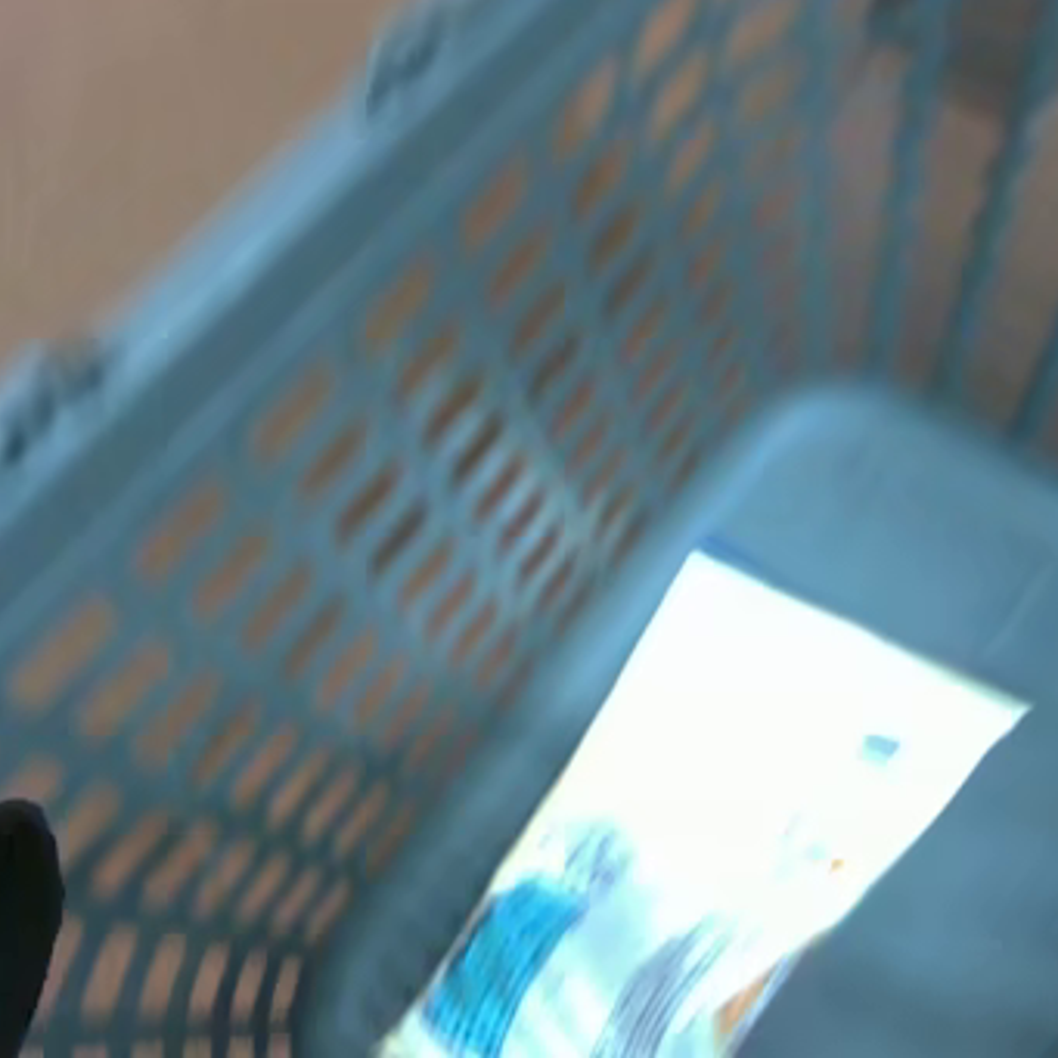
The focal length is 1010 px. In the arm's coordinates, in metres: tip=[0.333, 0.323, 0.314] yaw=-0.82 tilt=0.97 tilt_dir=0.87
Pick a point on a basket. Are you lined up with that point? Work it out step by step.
Basket: pixel (960, 271)
Going straight down, the gripper lands at: (703, 996)
Gap right in the picture ~ 0.103 m
Gap up in the picture ~ 0.213 m
Picture right, in the arm's axes = (cos(yaw), sin(yaw)) = (cos(-0.82), sin(-0.82)) = (0.682, -0.731)
Picture up, in the arm's axes = (-sin(yaw), cos(yaw)) = (0.731, 0.682)
Move = gap right * picture right + gap up * picture up = 0.103 * (0.682, -0.731) + 0.213 * (0.731, 0.682) = (0.226, 0.070) m
Goal = tip + move = (0.333, 0.323) + (0.226, 0.070) = (0.559, 0.393) m
Distance to move = sqrt(0.226**2 + 0.070**2) = 0.237 m
Lined up (within 0.02 m)? 0.237 >= 0.02, so no
